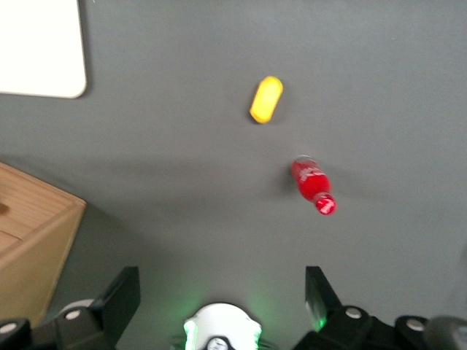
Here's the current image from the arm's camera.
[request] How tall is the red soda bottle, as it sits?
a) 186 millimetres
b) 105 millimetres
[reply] a
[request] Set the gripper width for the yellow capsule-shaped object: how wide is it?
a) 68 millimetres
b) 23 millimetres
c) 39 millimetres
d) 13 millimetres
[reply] c
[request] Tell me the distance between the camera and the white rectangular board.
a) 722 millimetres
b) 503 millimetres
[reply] b
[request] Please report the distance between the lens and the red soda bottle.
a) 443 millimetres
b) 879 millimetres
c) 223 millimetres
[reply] a
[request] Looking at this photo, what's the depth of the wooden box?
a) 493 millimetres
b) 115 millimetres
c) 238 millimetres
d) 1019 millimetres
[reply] a
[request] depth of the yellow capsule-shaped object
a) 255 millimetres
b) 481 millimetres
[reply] b
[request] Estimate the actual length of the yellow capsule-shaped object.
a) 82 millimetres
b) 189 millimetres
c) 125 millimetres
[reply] a
